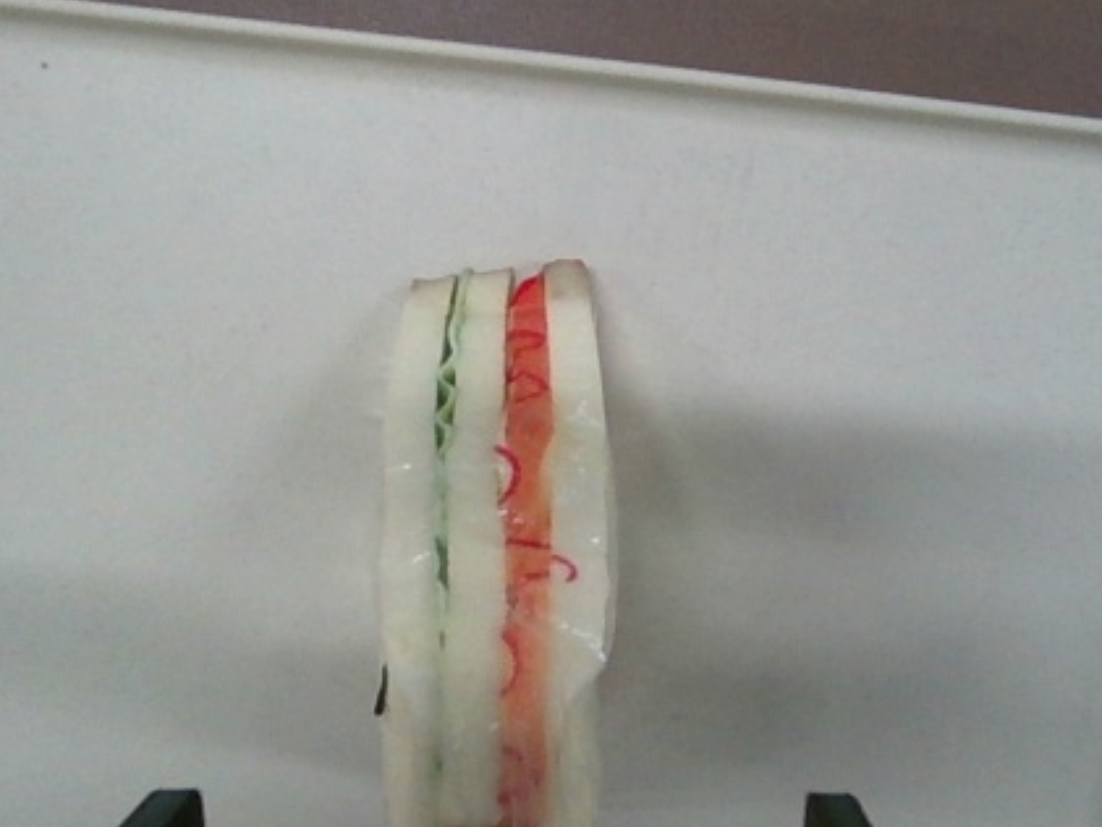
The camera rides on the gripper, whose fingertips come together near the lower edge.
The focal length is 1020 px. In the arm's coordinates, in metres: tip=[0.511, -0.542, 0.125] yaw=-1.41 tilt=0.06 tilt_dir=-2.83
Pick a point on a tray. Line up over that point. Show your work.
Tray: pixel (82, 365)
Going straight down, the gripper lands at: (524, 695)
Error right in the image: about -0.118 m
Error up in the image: about 0.060 m
Image right, in the arm's axes = (cos(yaw), sin(yaw)) = (cos(-1.41), sin(-1.41)) = (0.160, -0.987)
Image up, in the arm's axes = (-sin(yaw), cos(yaw)) = (0.987, 0.160)
Move = error right * image right + error up * image up = -0.118 * (0.160, -0.987) + 0.060 * (0.987, 0.160) = (0.040, 0.126) m
New position = tip + move = (0.511, -0.542) + (0.040, 0.126) = (0.551, -0.416) m
Length of the move = sqrt(0.040^2 + 0.126^2) = 0.132 m
Lined up before moving (within 0.02 m)? 0.132 >= 0.02, so no
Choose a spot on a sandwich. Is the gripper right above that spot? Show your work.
Sandwich: pixel (496, 652)
Going straight down, the gripper lands at: (524, 695)
Error right in the image: about -0.006 m
Error up in the image: about 0.009 m
Image right, in the arm's axes = (cos(yaw), sin(yaw)) = (cos(-1.41), sin(-1.41)) = (0.160, -0.987)
Image up, in the arm's axes = (-sin(yaw), cos(yaw)) = (0.987, 0.160)
Move = error right * image right + error up * image up = -0.006 * (0.160, -0.987) + 0.009 * (0.987, 0.160) = (0.008, 0.007) m
New position = tip + move = (0.511, -0.542) + (0.008, 0.007) = (0.519, -0.535) m
Length of the move = sqrt(0.008^2 + 0.007^2) = 0.011 m
Lined up (within 0.02 m)? 0.011 < 0.02, so yes
